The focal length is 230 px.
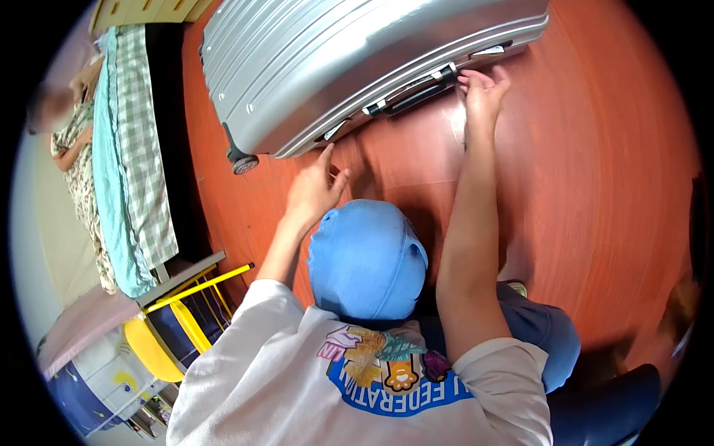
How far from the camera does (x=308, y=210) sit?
0.309m

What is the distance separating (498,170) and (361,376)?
0.468 metres

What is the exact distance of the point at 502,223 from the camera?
1.499ft

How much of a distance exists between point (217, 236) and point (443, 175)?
1.153 m

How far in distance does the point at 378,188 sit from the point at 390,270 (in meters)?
0.370

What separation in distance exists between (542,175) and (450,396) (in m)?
0.484

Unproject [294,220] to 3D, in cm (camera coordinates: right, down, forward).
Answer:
(-8.9, -1.2, 30.5)

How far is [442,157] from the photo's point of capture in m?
0.470

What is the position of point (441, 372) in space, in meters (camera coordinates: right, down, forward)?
(0.089, 0.154, 0.201)

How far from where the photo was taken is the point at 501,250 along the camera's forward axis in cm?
47.6

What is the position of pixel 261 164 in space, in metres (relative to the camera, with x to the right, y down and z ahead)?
(-0.344, -0.230, 0.731)

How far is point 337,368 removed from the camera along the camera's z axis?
193 mm

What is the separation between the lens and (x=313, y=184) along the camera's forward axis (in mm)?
320

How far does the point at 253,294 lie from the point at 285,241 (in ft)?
0.322

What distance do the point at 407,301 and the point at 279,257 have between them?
0.184 metres

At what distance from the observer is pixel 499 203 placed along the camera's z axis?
1.454ft

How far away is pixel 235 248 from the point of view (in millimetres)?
1016

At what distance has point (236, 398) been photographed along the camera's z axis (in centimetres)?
11.9
